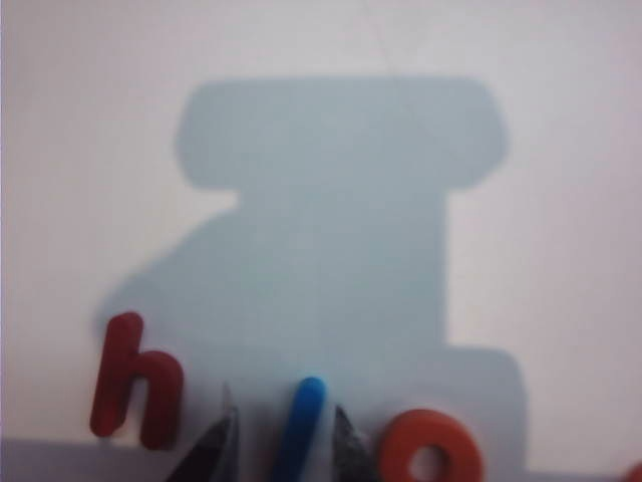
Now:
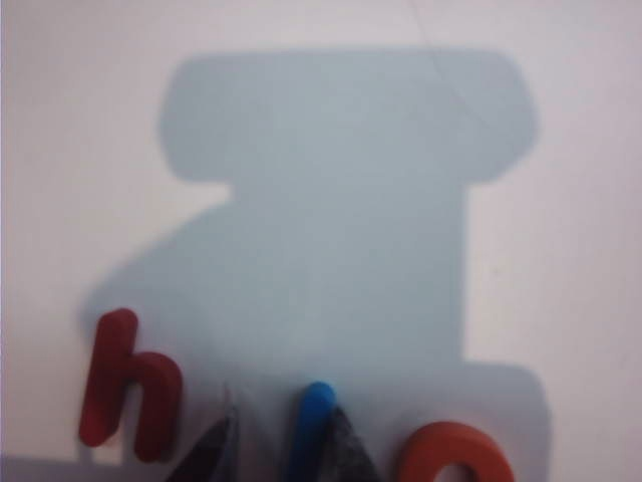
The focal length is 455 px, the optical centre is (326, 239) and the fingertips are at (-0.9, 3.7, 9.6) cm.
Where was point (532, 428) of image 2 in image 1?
[506, 410]
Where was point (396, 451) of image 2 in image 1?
[376, 437]
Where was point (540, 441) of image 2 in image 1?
[515, 421]
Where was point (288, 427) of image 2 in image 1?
[281, 419]
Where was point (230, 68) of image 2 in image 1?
[235, 94]
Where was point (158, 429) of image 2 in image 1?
[163, 419]
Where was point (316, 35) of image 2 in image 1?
[305, 66]
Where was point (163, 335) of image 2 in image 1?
[166, 336]
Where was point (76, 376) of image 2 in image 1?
[87, 372]
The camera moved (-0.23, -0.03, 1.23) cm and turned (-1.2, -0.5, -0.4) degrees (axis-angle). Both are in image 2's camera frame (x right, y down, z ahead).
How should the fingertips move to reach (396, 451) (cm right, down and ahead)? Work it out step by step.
In image 1: (376, 437)
Lens distortion: small
Without the rotation = (376, 437) rotated by (1.2, 0.5, 0.4) degrees = (378, 426)
Parallax in y = 426 - 451 = -25 px
Pixels from centre = 426 - 239 = 187 px
Depth = (focal length * move down - pixels from centre * move ahead) / parallax = (455 * (-0.03) - 187 * 1.23) / (-25) = (-13.65 - 230.01) / (-25) = -243.66 / (-25) = 9.7 cm
Right of the camera = (x - centre x) * depth / focal length = (396 - 326) * 9.7 / 455 = 1.5 cm
Down from the camera = (y - centre y) * depth / focal length = (451 - 239) * 9.7 / 455 = 4.5 cm
Offset = (right, down, depth) - fingertips = (1.5, 4.5, 9.7) - (-0.9, 3.7, 9.6) = (2.4, 0.8, 0.1) cm
Is that point where the fingertips would close? maybe
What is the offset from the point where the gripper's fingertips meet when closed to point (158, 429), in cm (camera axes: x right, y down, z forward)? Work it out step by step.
In image 1: (163, 419)
Lens distortion: small
Without the rotation = (163, 419) rotated by (1.2, 0.5, 0.4) degrees = (168, 406)
Parallax in y = 406 - 429 = -23 px
Pixels from centre = 406 - 239 = 167 px
Depth = (focal length * move down - pixels from centre * move ahead) / parallax = (455 * (-0.03) - 167 * 1.23) / (-23) = (-13.65 - 205.41) / (-23) = -219.06 / (-23) = 9.5 cm
Right of the camera = (x - centre x) * depth / focal length = (158 - 326) * 9.5 / 455 = -3.5 cm
Down from the camera = (y - centre y) * depth / focal length = (429 - 239) * 9.5 / 455 = 4.0 cm
Offset = (right, down, depth) - fingertips = (-3.5, 4.0, 9.5) - (-0.9, 3.7, 9.6) = (-2.6, 0.3, -0.1) cm
Is that point where the fingertips would close? maybe
